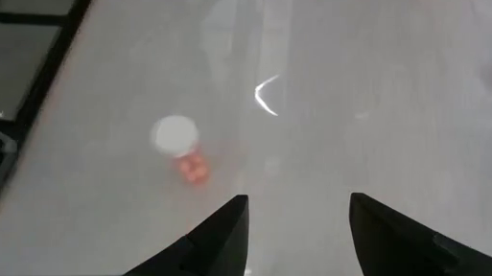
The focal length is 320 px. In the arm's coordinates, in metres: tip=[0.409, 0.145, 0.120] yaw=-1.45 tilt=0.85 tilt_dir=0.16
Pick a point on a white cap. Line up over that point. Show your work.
White cap: pixel (175, 135)
Where the gripper would land: (298, 267)
Offset right in the image ≈ -0.075 m
Offset up in the image ≈ 0.068 m
Image right, in the arm's axes = (cos(yaw), sin(yaw)) = (cos(-1.45), sin(-1.45)) = (0.121, -0.993)
Image up, in the arm's axes = (-sin(yaw), cos(yaw)) = (0.993, 0.121)
Move = offset right * image right + offset up * image up = -0.075 * (0.121, -0.993) + 0.068 * (0.993, 0.121) = (0.058, 0.083) m
Target = tip + move = (0.409, 0.145) + (0.058, 0.083) = (0.467, 0.228) m
Length of the move = sqrt(0.058^2 + 0.083^2) = 0.101 m
Already lined up (within 0.02 m)? 0.101 >= 0.02, so no
